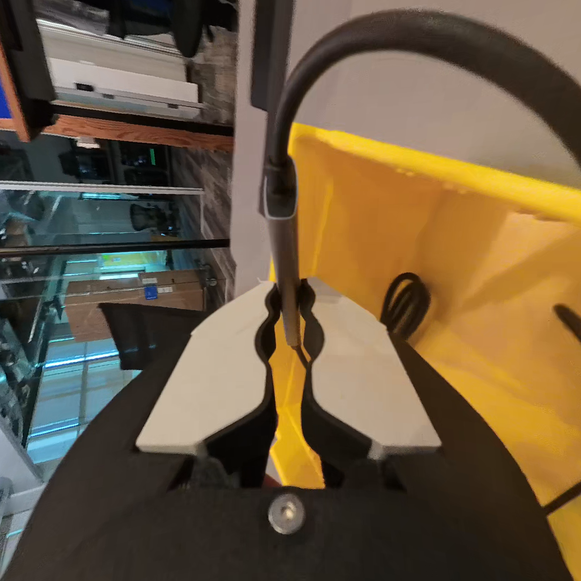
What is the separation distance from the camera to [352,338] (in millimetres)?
91

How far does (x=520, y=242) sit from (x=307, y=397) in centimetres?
14.2

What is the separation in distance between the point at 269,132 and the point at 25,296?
481.5cm

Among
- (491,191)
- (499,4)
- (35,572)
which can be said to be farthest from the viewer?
(499,4)

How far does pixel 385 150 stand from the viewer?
9.3 cm

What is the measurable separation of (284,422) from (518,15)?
0.902 feet

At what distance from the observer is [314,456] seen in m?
0.214

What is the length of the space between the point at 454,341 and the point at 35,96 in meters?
1.652

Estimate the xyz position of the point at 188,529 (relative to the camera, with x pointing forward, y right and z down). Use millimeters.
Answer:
(45, -16, 38)

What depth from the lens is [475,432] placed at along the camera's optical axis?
0.064 m

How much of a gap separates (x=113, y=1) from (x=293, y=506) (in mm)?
2297

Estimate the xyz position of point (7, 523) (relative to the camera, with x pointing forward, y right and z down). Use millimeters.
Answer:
(3544, -3521, 2919)

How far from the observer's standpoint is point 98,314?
3.345 m

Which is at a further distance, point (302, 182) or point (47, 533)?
point (302, 182)

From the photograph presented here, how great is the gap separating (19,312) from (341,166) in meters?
6.204

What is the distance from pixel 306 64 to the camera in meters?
0.060

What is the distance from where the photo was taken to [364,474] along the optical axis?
55 mm

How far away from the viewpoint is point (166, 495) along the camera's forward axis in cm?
4.9

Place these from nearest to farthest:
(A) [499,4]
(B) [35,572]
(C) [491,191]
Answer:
(B) [35,572] < (C) [491,191] < (A) [499,4]

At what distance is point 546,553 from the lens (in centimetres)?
4.5

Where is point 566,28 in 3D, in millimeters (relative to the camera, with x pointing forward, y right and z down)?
(130, 114, -108)
